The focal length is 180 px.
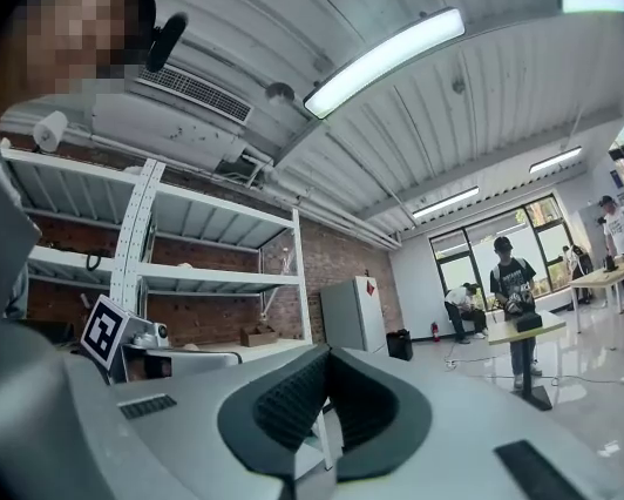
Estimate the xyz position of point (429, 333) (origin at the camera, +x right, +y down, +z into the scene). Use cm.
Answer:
(247.8, 178.4, 305.7)

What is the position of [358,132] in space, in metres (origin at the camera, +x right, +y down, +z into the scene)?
(0.437, -1.194, 1.583)

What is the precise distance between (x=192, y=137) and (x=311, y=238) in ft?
5.472

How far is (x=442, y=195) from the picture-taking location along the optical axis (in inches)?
100.97

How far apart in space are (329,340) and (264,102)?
2355 millimetres

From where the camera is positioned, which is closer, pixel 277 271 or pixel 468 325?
pixel 277 271

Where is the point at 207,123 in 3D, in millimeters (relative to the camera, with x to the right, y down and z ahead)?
(-783, -919, 1084)

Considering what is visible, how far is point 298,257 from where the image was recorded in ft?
3.929

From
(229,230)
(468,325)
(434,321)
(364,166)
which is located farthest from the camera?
(434,321)

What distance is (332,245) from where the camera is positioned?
2610 mm

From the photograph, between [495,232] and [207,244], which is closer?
[207,244]

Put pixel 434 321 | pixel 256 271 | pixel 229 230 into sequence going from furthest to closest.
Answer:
pixel 434 321 → pixel 256 271 → pixel 229 230

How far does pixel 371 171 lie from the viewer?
2061 millimetres

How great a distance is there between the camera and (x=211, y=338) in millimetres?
1166

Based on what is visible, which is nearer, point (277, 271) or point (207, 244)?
point (207, 244)

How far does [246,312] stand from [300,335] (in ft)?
2.083

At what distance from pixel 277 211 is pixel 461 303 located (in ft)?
11.487

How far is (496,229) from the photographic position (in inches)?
101.75

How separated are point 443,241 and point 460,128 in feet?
8.897

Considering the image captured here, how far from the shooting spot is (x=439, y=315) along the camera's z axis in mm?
3040

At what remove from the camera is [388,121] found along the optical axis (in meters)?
1.443

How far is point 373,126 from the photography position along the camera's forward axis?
150.8 cm

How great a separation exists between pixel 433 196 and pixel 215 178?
3.154m
